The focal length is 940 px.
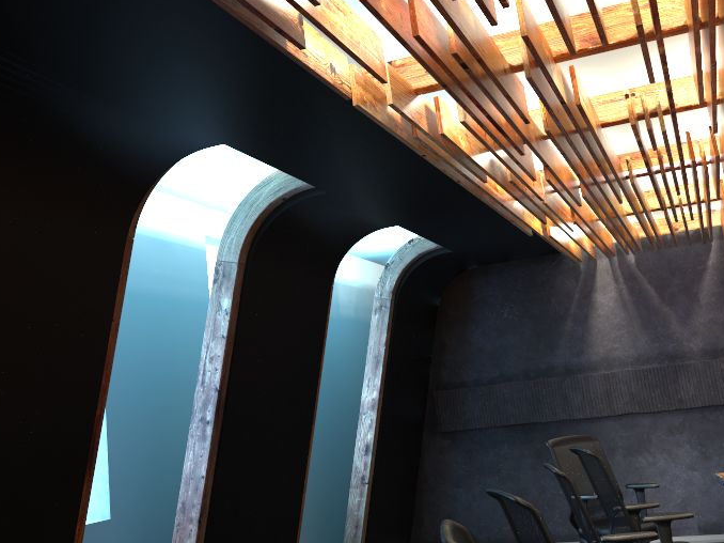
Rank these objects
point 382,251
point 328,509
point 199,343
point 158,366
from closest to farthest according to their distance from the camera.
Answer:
point 158,366
point 199,343
point 328,509
point 382,251

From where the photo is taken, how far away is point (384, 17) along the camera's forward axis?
3286 millimetres

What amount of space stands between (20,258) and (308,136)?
1613 mm

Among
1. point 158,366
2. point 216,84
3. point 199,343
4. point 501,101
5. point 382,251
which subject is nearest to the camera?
point 216,84

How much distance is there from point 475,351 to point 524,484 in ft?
4.89

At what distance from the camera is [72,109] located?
410cm

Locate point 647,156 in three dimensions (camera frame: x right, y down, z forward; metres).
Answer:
(1.82, -0.74, 6.06)

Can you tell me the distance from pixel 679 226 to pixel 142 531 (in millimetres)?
6389

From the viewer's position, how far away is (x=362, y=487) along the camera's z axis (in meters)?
9.40

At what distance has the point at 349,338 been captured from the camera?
38.0ft

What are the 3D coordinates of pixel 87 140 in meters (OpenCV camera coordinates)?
(-1.32, -0.62, 4.40)

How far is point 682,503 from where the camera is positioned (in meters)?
9.96

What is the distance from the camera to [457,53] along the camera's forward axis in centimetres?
371

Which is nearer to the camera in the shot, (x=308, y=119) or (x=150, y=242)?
(x=308, y=119)

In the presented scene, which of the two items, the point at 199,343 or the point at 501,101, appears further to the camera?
the point at 199,343

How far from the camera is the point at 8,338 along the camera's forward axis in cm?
433

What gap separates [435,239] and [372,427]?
80.4 inches

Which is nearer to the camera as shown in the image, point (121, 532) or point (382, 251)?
point (121, 532)

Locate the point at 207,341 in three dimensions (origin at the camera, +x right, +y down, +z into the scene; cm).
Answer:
(-105, 47, 642)

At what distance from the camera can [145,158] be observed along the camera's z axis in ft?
15.9

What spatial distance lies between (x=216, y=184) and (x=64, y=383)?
3339 mm

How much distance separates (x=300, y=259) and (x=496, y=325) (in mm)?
4121

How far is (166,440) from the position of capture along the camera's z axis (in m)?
7.42
